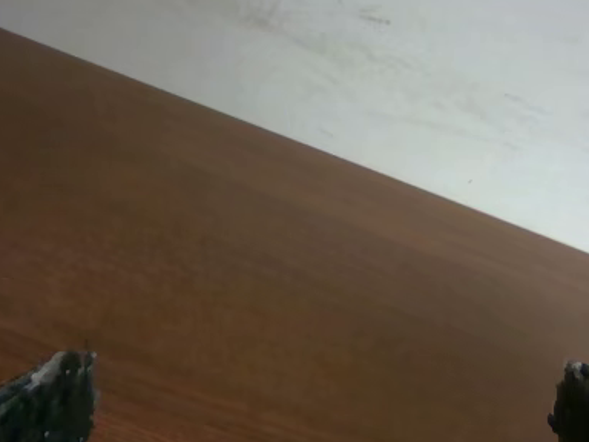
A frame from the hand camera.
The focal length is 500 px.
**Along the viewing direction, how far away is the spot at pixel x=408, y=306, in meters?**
~0.422 meters

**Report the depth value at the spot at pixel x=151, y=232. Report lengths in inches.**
~15.9 inches

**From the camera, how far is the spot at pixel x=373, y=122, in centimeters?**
~60.2 centimeters

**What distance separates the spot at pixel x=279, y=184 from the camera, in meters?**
~0.529 meters

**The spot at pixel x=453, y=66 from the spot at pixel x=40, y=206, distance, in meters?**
~0.437 meters

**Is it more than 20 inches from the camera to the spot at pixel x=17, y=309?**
no

